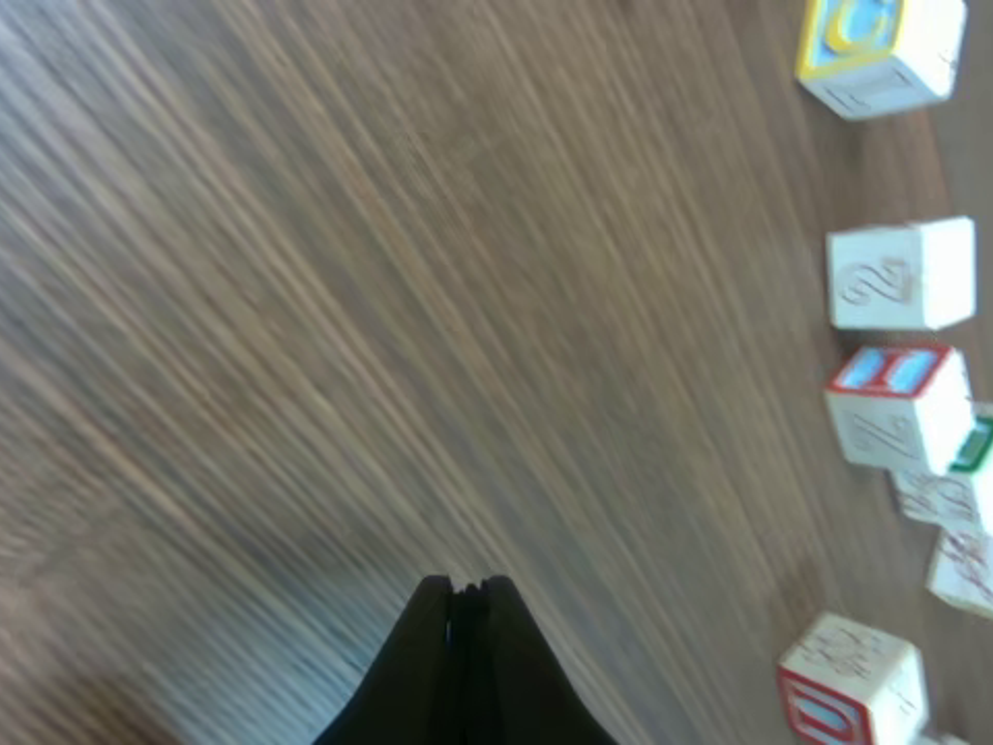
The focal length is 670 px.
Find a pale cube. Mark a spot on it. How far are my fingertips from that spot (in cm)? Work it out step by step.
Where the fingertips would meet: at (468, 611), depth ≈ 9.5 cm
Pale cube: at (903, 265), depth ≈ 19.6 cm
Ahead = object depth - fingertip depth = 19.6 - 9.5 = 10.1 cm
Right of the fingertips ≈ 12.7 cm
Down from the fingertips ≈ -6.6 cm
Distance = √(ahead² + right² + down²) = √(10.1² + 12.7² + (-6.6)²) = 17.5 cm
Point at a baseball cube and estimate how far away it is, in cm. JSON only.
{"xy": [853, 669], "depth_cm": 20.5}
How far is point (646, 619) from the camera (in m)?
0.179
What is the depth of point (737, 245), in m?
0.189
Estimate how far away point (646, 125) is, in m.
0.166
